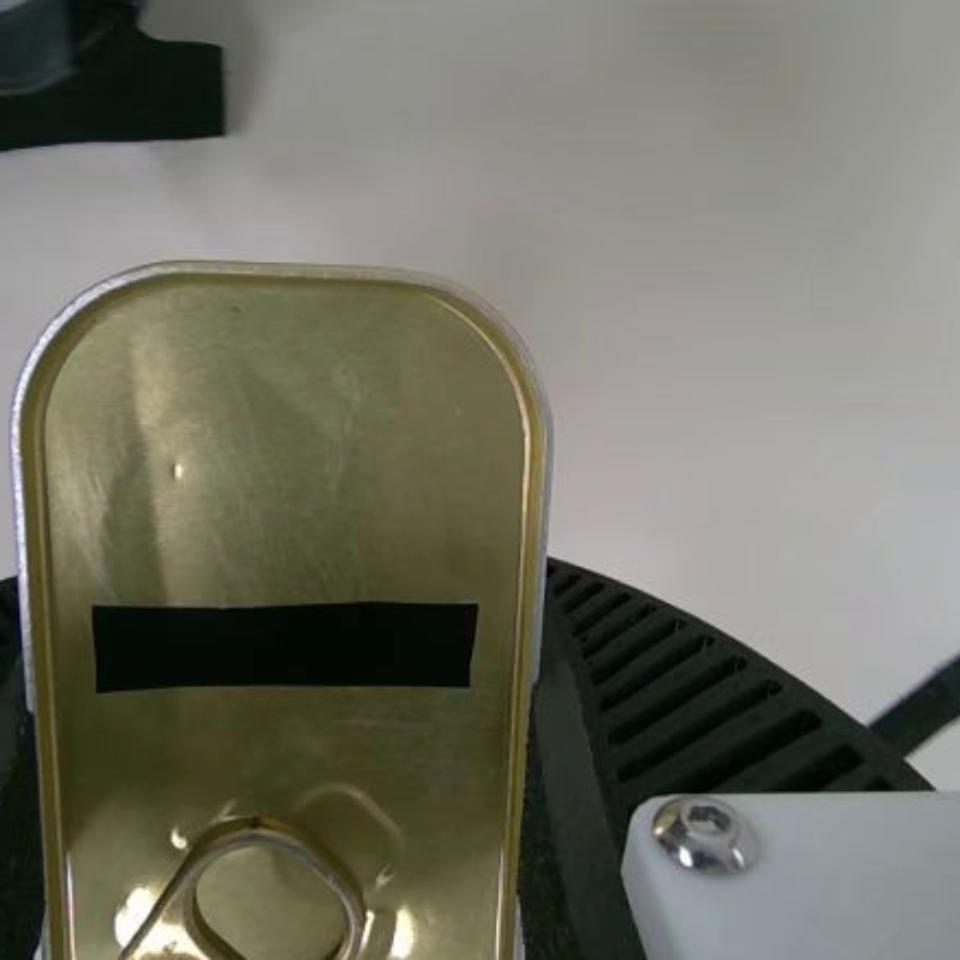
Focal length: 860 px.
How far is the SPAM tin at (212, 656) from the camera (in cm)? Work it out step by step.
Physical span ≈ 5.4 cm
Edge pixels: (25, 656), (539, 656)
Span in pixels = 539 − 25 = 514 px
Distance from the camera = focal length × physical span / span in pixels = 860 × 5.4 / 514 = 9.0 cm
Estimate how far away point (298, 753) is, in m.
0.094
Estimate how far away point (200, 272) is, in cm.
8.9
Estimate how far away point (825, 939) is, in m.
0.055
